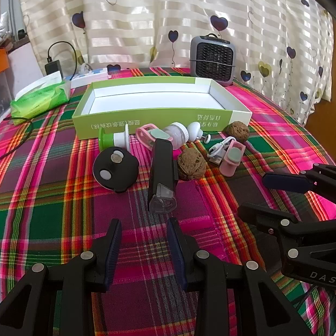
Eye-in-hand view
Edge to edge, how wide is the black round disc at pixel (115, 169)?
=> 4.1 centimetres.
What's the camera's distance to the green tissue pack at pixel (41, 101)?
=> 26.2 centimetres.
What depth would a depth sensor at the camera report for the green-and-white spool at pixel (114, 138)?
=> 16.3 centimetres.
